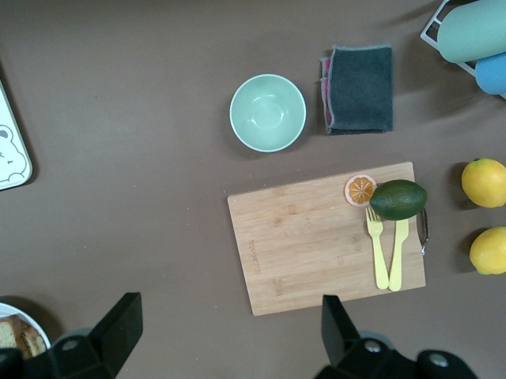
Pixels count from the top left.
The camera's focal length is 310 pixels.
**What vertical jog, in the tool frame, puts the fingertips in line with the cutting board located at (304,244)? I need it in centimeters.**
You'd move 8.3 cm down.

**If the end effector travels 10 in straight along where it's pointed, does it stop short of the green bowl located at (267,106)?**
Yes.

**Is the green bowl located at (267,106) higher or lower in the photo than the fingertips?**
The green bowl located at (267,106) is higher in the photo.

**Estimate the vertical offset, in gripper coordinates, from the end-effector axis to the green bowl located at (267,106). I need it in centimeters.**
Go 16.0 cm up.

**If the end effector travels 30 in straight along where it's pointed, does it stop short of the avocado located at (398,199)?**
No.

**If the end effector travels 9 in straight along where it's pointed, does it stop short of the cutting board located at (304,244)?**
Yes.

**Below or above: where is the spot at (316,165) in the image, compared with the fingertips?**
The spot at (316,165) appears above the fingertips in the image.

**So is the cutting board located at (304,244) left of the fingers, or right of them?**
It's right for the cutting board located at (304,244).

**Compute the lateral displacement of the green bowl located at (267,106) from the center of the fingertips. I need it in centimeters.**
Should be 3.6 cm to the right.

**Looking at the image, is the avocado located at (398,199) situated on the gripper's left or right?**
My answer: right.

